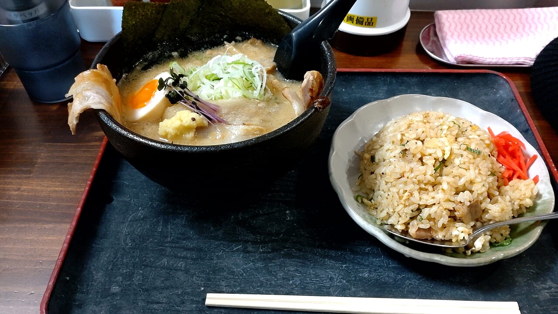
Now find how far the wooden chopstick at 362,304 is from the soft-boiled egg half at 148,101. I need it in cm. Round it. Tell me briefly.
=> approx 24 cm
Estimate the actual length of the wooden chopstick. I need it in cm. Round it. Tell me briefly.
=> Somewhere around 23 cm.
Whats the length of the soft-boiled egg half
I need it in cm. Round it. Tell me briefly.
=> 5 cm end to end.
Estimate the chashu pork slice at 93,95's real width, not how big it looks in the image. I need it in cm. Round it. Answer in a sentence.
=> I'd estimate 5 cm.
